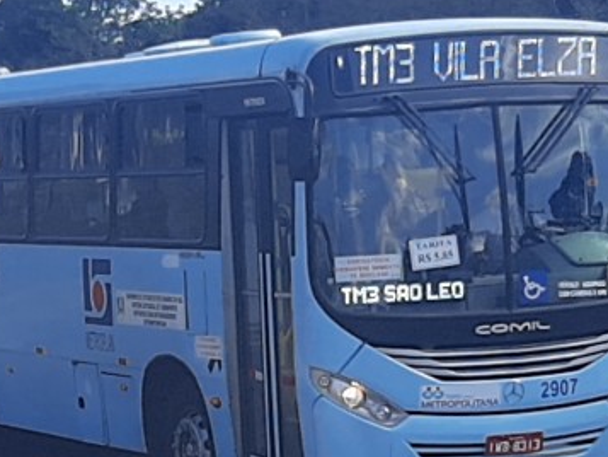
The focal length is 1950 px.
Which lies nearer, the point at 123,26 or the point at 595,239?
the point at 595,239

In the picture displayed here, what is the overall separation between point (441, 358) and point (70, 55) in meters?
59.3

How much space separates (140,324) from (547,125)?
10.2 feet

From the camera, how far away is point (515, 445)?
34.6ft

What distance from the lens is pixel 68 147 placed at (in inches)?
530

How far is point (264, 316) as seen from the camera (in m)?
11.1

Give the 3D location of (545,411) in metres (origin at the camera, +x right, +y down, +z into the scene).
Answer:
(1.31, 1.00, 10.65)

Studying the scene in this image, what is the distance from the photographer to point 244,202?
450 inches

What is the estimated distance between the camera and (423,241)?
1055 cm

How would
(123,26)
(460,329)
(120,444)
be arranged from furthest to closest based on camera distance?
(123,26) → (120,444) → (460,329)

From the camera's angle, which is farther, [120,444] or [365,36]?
[120,444]

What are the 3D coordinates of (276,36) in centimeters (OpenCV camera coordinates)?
(-17, -117, 1186)

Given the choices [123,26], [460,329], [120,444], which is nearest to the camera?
[460,329]

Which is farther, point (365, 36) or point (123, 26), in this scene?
point (123, 26)

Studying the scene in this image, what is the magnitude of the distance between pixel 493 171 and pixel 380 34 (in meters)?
0.99

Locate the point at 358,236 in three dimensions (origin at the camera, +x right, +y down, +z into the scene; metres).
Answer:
(0.30, 0.04, 10.59)

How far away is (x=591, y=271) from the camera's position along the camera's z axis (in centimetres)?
1091

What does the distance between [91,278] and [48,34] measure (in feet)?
188

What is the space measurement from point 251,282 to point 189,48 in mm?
2260

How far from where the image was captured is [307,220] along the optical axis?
34.8ft

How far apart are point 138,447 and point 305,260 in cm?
261

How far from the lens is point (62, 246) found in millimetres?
13558

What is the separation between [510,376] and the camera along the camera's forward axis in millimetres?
10556
